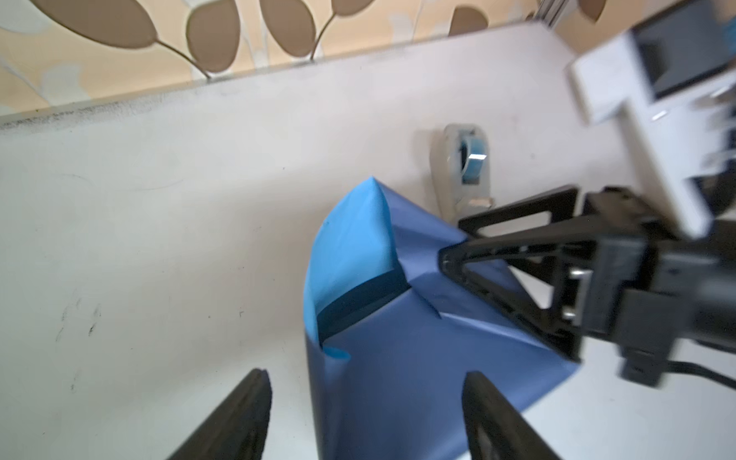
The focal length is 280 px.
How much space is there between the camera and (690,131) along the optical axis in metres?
0.123

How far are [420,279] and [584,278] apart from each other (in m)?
0.082

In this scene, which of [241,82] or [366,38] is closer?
[241,82]

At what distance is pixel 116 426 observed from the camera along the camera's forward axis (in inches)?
8.92

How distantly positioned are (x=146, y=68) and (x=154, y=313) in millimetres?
319

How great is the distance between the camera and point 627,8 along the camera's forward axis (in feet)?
1.622

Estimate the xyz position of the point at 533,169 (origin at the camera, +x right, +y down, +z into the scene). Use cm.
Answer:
(23.0, -7.9, 38.8)

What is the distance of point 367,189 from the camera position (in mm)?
140

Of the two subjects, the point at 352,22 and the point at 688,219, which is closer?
the point at 688,219

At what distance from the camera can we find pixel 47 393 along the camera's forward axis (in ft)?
0.760

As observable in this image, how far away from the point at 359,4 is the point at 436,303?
1.489ft

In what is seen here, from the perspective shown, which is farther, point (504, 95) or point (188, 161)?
point (504, 95)

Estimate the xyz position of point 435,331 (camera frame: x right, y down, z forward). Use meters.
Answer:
(0.038, 0.054, 0.159)

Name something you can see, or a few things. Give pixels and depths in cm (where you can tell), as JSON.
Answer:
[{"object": "gift box", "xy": [357, 303]}, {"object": "grey-white tape dispenser", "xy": [462, 170], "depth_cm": 32.5}]

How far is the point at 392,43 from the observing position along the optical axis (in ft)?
1.630

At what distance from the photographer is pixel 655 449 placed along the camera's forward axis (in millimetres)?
258

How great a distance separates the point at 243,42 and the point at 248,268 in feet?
1.053

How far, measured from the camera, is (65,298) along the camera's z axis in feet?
0.864
